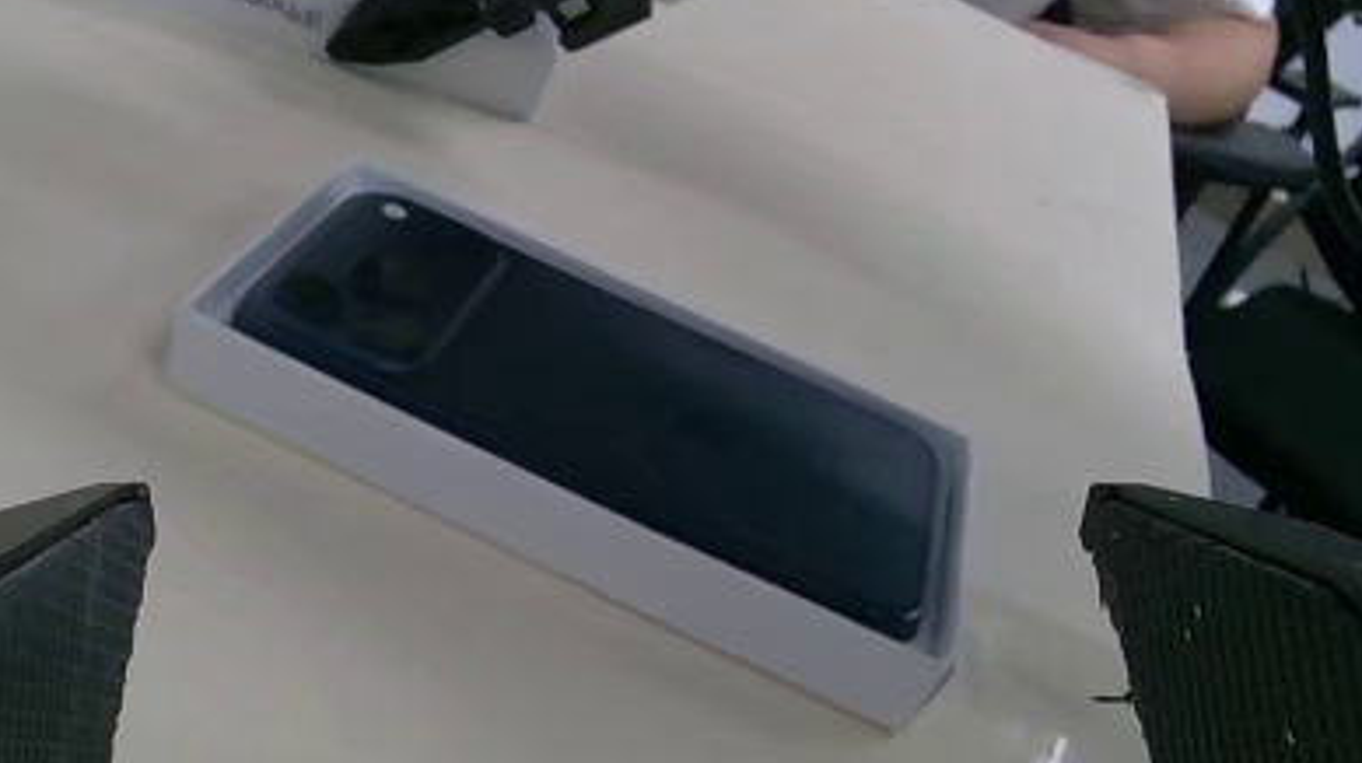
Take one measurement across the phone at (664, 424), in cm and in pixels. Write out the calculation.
Physical span ≈ 15.4 cm
Endpoints: (287, 254), (939, 548)
Apparent span = √((939 − 287)² + (548 − 254)²) = 715 px
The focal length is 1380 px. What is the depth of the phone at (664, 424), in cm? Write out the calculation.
Depth = focal length × physical span ÷ apparent span = 1380 × 15.4 ÷ 715 = 29.7 cm
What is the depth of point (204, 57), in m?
0.386
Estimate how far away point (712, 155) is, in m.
0.435
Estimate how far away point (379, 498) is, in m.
0.267
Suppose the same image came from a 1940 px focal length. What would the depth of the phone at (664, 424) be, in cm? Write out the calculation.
Depth = focal length × physical span ÷ apparent span = 1940 × 15.4 ÷ 715 = 41.8 cm
